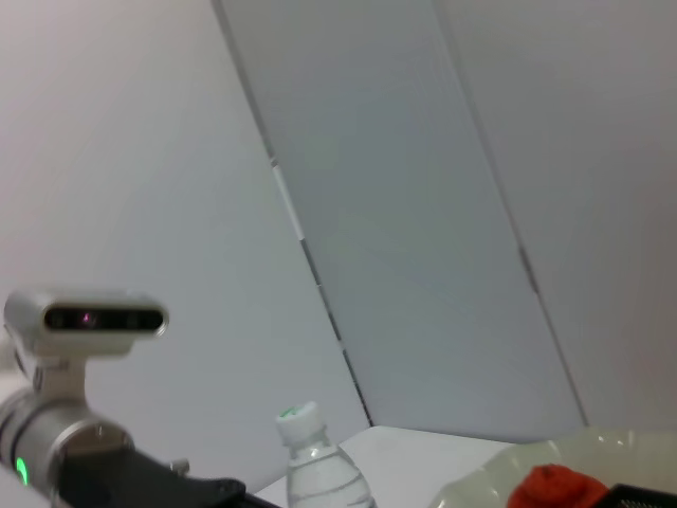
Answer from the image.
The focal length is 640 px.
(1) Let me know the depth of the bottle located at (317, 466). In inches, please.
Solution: 17.4 inches
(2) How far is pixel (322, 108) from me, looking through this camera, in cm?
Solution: 81.6 centimetres
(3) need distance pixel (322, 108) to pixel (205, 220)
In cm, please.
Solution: 23.7 centimetres
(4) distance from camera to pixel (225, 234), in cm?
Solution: 92.1 centimetres
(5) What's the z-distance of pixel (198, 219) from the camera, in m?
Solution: 0.905 metres
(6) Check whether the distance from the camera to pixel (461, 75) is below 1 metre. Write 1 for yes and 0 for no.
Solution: 1
